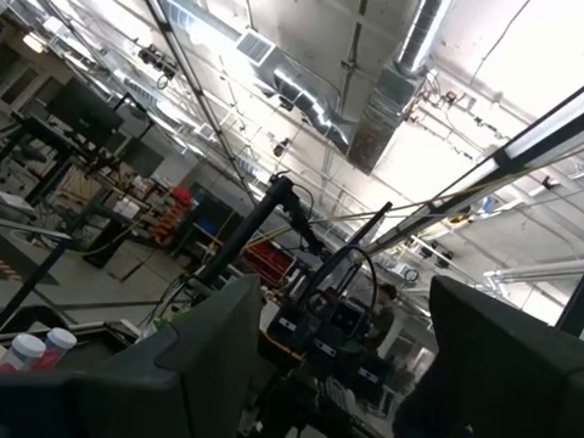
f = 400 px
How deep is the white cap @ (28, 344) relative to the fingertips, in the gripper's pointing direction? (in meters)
0.19 meters.
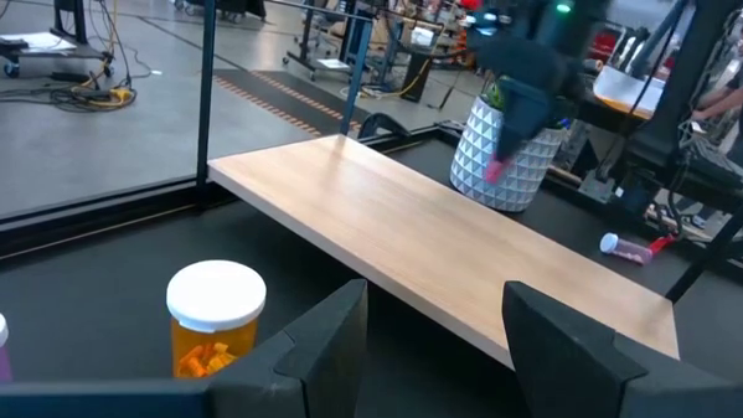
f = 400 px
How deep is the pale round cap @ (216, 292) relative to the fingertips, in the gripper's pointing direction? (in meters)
0.07 meters.
